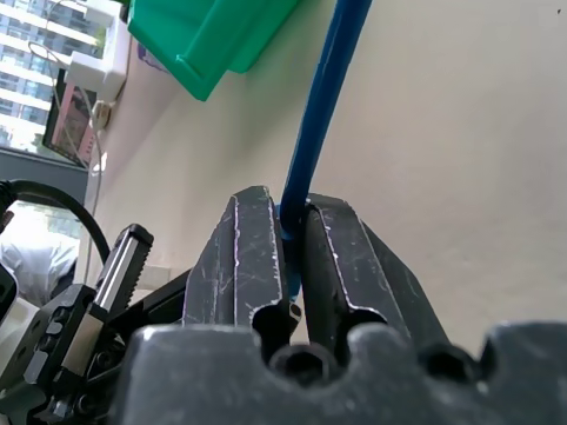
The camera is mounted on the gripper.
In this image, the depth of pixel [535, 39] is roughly 0.134 metres.
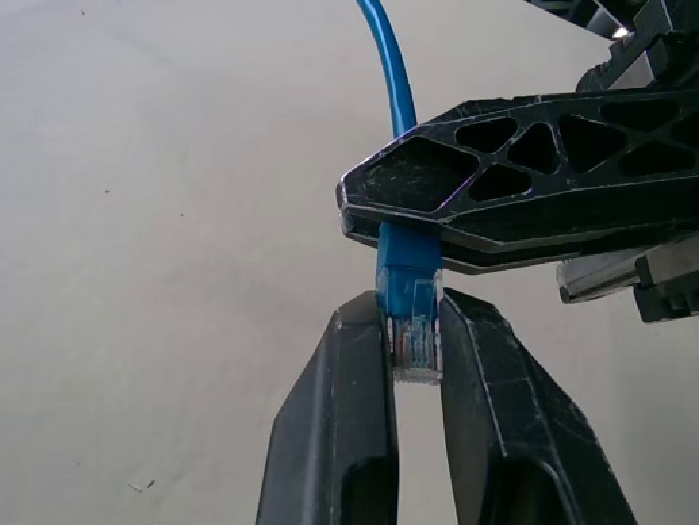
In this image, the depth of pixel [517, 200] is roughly 0.085 metres.
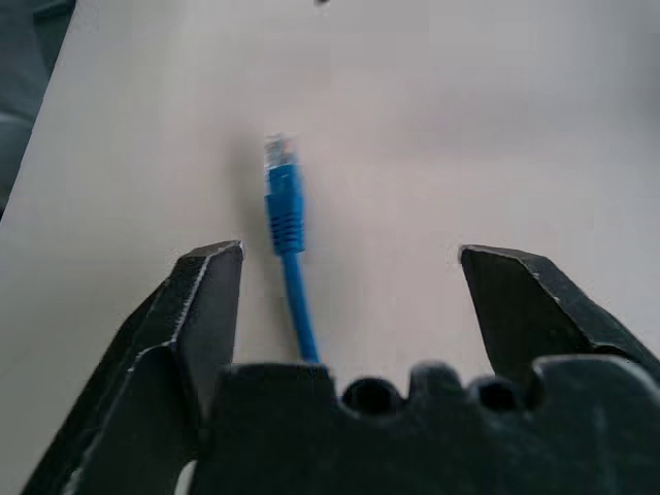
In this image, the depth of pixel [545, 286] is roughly 0.068 metres.
